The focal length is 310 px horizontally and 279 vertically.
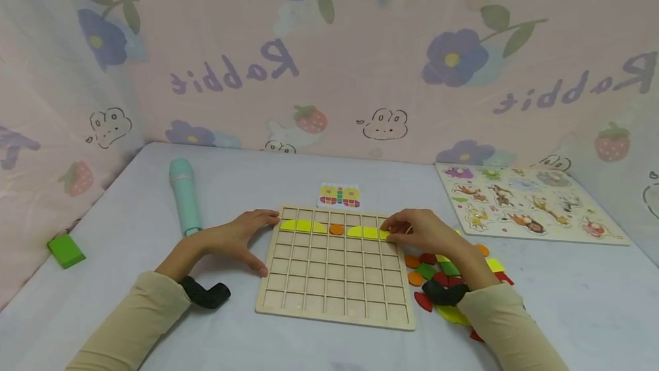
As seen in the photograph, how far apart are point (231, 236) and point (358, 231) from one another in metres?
0.221

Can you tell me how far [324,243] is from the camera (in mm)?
524

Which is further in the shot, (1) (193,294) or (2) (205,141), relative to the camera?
(2) (205,141)

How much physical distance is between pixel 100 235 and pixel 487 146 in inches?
30.69

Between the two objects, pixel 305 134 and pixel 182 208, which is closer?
pixel 182 208

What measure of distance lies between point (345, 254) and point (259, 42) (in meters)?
0.415

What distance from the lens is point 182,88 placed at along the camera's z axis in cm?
57.1

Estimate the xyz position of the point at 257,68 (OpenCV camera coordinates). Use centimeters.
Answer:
(-12.9, -23.3, 53.3)

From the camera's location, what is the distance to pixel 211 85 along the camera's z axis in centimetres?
56.3

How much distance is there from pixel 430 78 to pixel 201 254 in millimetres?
496

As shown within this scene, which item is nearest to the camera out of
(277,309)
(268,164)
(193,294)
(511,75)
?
(193,294)

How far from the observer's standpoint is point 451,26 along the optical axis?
485 mm

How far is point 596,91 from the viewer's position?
1.926 feet

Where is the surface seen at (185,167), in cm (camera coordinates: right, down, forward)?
(-29.2, -4.1, 59.7)

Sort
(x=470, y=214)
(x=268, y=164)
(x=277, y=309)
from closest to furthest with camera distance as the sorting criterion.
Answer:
(x=277, y=309), (x=470, y=214), (x=268, y=164)

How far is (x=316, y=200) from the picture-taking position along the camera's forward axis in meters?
0.602

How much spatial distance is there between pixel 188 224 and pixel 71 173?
196 millimetres

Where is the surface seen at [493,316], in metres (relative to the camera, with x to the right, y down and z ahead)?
(0.192, 0.170, 0.385)

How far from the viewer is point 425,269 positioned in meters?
0.506

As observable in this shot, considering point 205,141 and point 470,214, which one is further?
point 205,141

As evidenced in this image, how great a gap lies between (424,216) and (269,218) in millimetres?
248

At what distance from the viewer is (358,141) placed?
2.222 ft

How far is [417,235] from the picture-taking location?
481 mm
